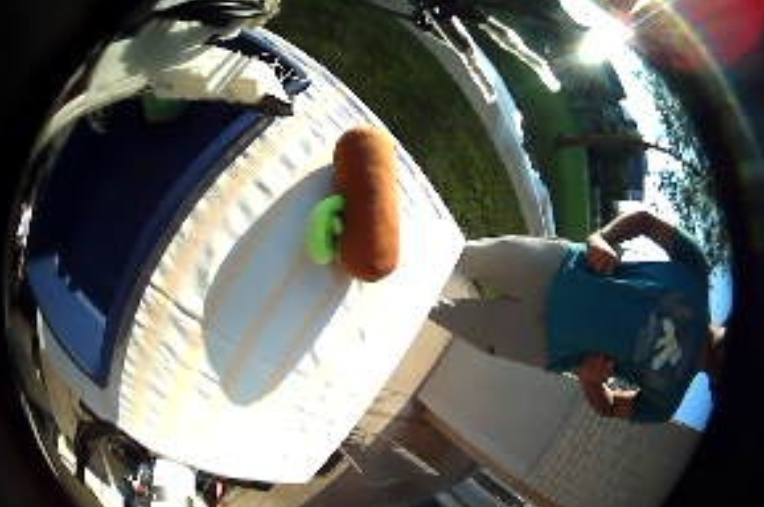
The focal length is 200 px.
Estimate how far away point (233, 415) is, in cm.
24.6
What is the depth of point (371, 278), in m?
0.254
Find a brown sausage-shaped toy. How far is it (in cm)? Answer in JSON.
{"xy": [366, 151], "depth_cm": 20.2}
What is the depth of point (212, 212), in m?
0.198
